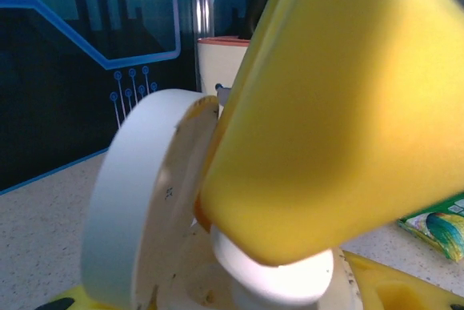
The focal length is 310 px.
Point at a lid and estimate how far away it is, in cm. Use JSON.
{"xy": [141, 211], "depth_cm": 4.2}
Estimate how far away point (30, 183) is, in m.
0.47
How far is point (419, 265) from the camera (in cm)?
33.4
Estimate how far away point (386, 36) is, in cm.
3.0
